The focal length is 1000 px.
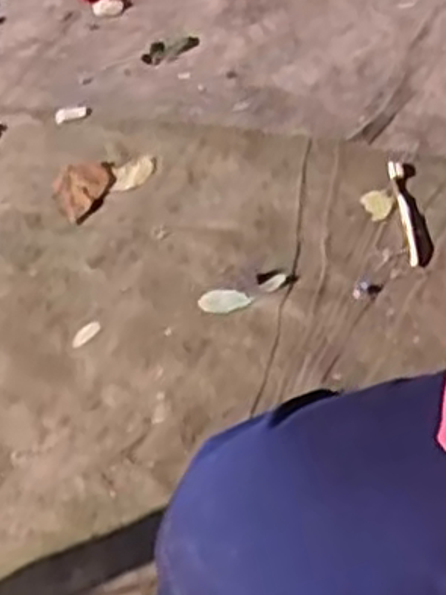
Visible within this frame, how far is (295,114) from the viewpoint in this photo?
132.3 cm

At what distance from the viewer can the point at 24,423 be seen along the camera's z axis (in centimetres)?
108.6

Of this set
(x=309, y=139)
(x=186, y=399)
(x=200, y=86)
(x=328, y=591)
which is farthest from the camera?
(x=200, y=86)

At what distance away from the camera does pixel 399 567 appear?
364 mm

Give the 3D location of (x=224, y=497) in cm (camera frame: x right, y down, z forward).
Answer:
(0.1, 7.8, 39.7)

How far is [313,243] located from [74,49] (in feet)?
2.06

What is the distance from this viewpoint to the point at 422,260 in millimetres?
1128

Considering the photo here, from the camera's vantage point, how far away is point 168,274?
1.21m

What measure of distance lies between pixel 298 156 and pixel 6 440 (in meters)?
0.50

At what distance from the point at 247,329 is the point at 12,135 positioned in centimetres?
55.5

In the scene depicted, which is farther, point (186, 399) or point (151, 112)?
point (151, 112)

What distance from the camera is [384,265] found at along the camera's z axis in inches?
44.60

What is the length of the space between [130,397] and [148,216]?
0.951 feet

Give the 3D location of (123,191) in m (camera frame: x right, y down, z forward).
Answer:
(-0.131, -0.140, 1.314)

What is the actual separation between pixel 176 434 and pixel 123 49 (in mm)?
748

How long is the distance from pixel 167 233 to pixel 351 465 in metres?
0.88

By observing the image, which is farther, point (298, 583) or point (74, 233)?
point (74, 233)

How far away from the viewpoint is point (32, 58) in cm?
163.3

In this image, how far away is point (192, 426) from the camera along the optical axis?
3.366 feet

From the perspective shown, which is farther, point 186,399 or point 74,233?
point 74,233

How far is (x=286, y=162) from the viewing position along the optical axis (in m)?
1.27

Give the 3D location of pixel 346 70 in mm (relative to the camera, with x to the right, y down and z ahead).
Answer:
(171, -314, 1366)

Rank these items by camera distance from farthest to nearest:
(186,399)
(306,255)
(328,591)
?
(306,255), (186,399), (328,591)
